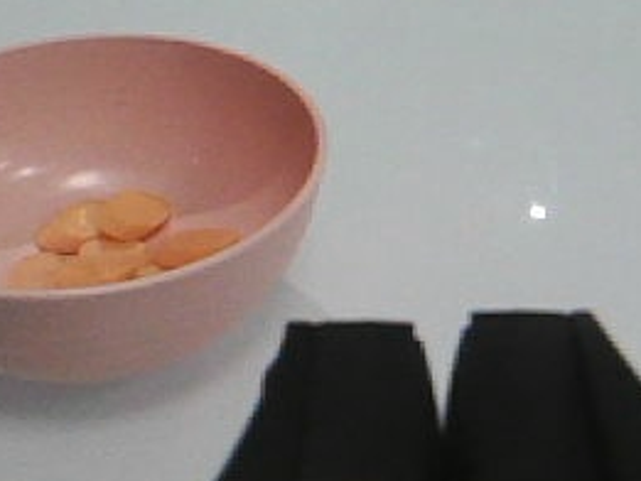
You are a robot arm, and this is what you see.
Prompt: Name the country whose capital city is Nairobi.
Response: Kenya

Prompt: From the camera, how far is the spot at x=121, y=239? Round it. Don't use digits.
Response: thirty-nine centimetres

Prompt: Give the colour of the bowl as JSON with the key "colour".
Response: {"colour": "pink"}

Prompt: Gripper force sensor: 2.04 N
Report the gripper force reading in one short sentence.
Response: The gripper force sensor reads 2.04 N.

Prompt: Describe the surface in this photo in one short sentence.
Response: It is a smooth, glossy, pale grey-white surface.

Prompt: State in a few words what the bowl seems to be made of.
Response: Probably plastic

